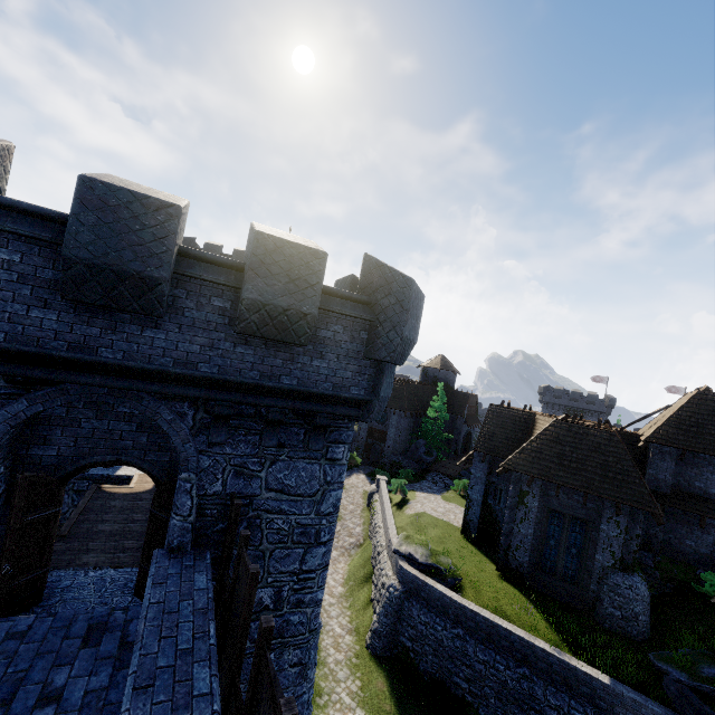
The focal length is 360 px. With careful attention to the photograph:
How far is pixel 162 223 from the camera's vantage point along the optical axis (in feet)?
18.2

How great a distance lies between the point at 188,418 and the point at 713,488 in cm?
2443

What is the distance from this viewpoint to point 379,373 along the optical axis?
7.75 m

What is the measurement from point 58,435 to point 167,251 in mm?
4305

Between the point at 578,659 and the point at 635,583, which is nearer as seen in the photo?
the point at 578,659

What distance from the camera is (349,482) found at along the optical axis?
38188 millimetres

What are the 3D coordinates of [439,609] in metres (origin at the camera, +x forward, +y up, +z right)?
(17.50, -12.33, 4.02)

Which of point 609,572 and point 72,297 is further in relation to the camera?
point 609,572

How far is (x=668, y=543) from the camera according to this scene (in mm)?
18609

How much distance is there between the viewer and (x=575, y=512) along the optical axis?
1856 centimetres

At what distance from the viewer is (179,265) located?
610 cm

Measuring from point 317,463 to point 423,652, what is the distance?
15.4 metres

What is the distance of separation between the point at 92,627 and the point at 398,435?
121 feet

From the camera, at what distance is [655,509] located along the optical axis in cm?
1650

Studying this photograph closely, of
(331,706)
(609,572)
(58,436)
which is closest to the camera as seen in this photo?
(58,436)

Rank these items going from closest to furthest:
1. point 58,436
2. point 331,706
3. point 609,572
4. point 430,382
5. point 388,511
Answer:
1. point 58,436
2. point 331,706
3. point 609,572
4. point 388,511
5. point 430,382

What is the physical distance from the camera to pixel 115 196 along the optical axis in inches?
208

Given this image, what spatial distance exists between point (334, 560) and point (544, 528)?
15.0 m

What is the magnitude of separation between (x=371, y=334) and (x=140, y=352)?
428 centimetres

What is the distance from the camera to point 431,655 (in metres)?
16.8

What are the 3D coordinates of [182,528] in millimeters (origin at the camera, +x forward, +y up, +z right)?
(6645, -3187, -3250)

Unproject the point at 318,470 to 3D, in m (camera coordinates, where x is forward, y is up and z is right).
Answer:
(7.89, -2.50, -0.85)
